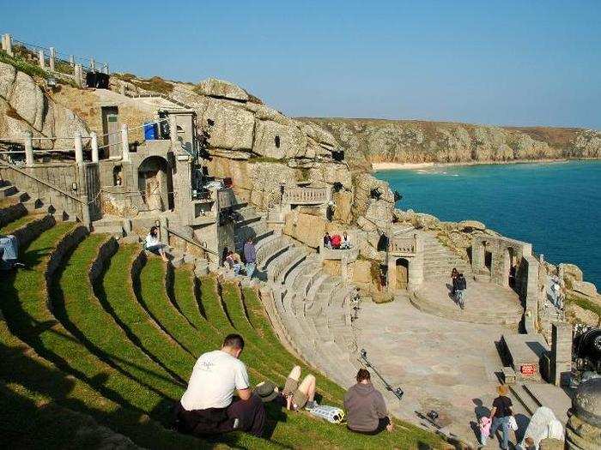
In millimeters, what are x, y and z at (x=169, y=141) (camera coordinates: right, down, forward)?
(-6034, -3838, 22281)

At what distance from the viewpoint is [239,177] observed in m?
35.2

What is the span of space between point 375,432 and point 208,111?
30769 millimetres

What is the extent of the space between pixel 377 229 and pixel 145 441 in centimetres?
2797

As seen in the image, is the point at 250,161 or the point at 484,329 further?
the point at 250,161

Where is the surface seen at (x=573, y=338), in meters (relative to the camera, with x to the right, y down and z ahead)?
(10.44, 4.34, 18.52)

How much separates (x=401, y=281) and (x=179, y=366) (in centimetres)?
2076

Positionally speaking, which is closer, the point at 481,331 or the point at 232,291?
the point at 232,291

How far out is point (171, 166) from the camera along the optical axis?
75.3 ft

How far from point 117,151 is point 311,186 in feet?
46.2

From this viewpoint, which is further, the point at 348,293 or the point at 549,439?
the point at 348,293

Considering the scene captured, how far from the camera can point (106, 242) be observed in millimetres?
15758

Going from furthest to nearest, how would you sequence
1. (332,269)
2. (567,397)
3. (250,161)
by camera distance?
(250,161) → (332,269) → (567,397)

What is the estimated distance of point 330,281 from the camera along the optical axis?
26.7 meters

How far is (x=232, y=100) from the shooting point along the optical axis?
37438 millimetres

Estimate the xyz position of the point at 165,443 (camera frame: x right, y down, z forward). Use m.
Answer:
(-1.66, 2.70, 5.95)

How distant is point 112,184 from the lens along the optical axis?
66.8 ft

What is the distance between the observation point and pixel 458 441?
11664 millimetres

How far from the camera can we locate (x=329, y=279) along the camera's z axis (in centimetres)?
2703

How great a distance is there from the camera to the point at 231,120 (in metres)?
35.4

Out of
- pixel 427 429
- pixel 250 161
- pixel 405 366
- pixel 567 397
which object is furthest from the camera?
pixel 250 161

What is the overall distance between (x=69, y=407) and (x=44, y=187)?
13.2 meters

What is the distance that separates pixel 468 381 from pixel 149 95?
2766cm
